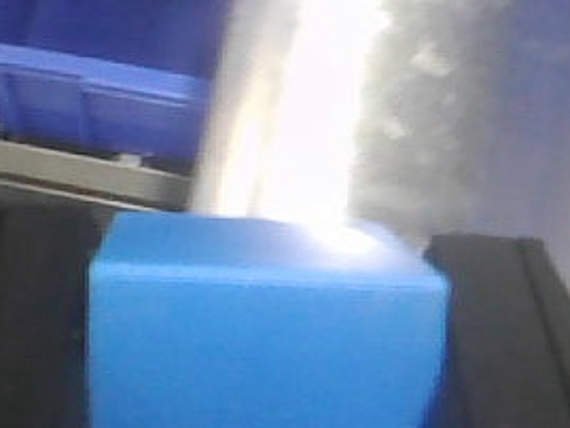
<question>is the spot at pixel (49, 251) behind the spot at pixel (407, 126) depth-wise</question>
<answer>No</answer>
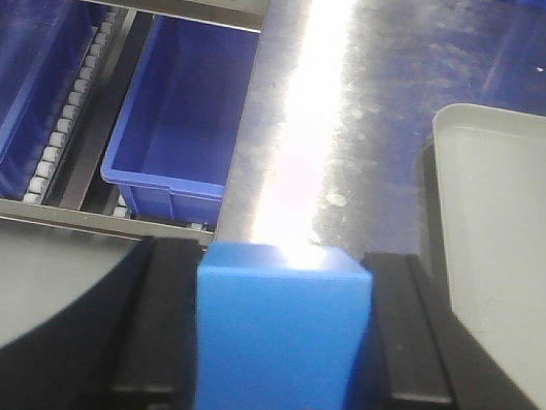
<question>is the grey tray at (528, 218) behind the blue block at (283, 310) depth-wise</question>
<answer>Yes</answer>
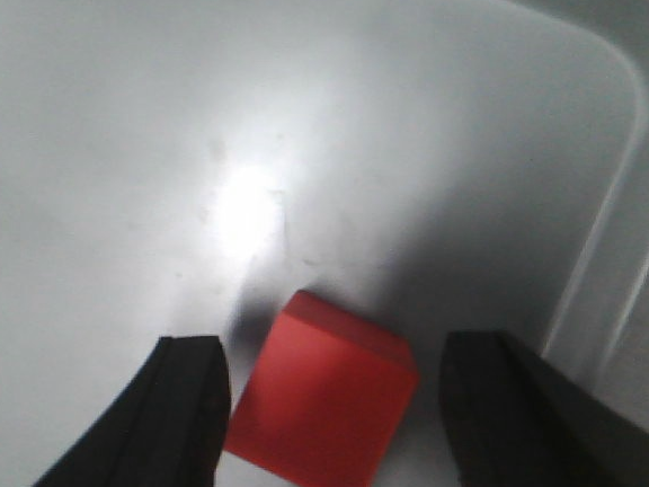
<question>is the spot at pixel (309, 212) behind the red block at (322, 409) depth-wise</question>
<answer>Yes</answer>
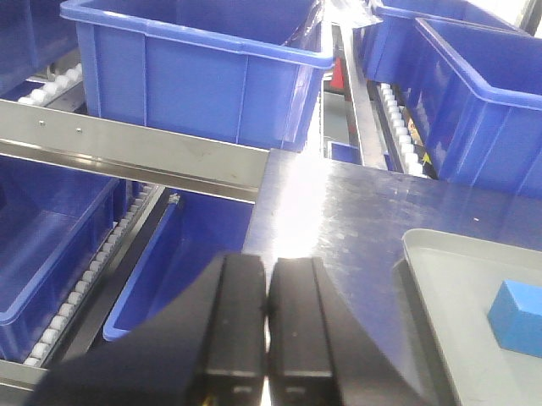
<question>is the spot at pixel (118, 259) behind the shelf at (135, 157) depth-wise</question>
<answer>Yes</answer>
